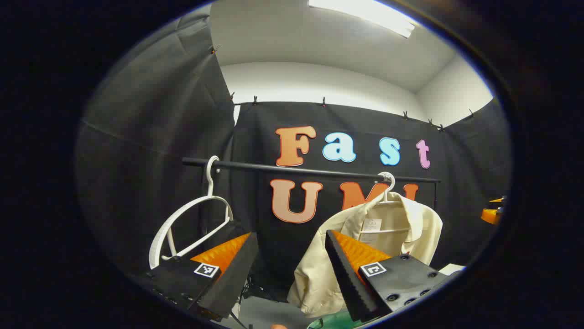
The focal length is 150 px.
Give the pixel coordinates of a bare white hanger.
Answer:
(191, 219)

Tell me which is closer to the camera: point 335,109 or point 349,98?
point 335,109

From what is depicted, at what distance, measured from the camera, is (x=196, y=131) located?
0.530 m

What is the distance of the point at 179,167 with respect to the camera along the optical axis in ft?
1.404

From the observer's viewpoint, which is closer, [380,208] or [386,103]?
[380,208]

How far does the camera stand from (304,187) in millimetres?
825

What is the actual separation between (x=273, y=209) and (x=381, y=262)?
81.1 centimetres

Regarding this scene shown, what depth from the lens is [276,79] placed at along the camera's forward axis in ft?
4.964

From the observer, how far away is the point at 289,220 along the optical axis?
800mm

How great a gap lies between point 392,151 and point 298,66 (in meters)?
1.742

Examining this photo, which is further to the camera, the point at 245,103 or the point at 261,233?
the point at 245,103

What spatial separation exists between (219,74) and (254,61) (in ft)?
5.214

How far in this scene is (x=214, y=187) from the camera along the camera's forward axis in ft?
2.275

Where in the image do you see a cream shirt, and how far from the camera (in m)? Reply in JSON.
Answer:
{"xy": [328, 268], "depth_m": 0.330}

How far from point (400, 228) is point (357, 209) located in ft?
0.512

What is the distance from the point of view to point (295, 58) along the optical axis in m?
1.592

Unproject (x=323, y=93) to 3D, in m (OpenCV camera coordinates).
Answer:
(0.369, -0.945, 1.469)

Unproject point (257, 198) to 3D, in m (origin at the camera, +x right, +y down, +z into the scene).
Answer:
(-0.214, 0.234, 0.876)

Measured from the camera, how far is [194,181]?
53.0cm
